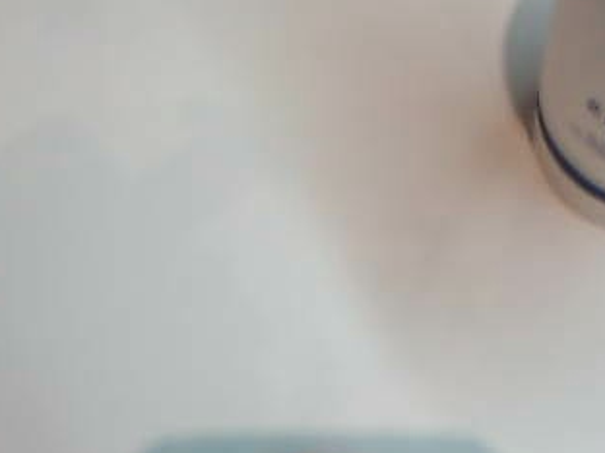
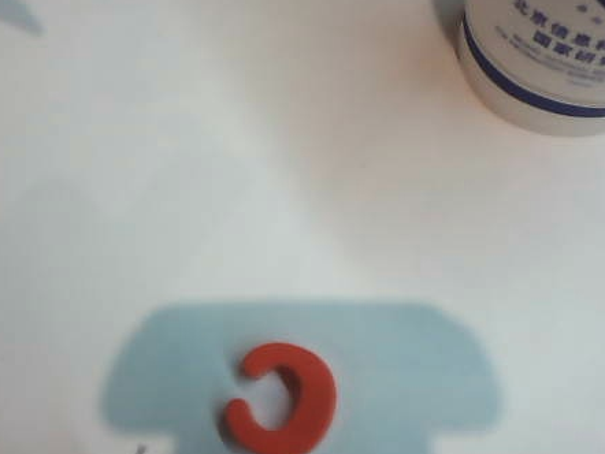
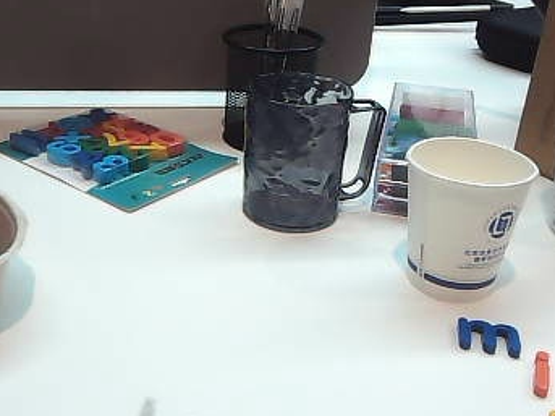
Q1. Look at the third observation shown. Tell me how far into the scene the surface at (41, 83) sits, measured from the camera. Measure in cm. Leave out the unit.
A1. 70.1

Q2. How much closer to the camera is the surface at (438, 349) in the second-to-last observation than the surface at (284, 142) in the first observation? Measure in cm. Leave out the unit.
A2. 7.0

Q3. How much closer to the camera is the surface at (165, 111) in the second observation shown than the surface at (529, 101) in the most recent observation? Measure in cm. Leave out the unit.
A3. 47.4

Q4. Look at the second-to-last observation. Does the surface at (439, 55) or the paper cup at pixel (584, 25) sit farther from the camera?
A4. surface at (439, 55)

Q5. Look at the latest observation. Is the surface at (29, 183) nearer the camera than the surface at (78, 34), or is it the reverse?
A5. surface at (29, 183)

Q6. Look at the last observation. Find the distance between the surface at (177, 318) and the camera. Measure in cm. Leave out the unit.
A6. 43.1

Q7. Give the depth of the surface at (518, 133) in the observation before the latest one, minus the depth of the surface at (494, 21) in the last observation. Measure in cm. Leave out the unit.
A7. -78.1

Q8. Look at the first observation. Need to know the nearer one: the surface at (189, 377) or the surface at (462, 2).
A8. surface at (189, 377)

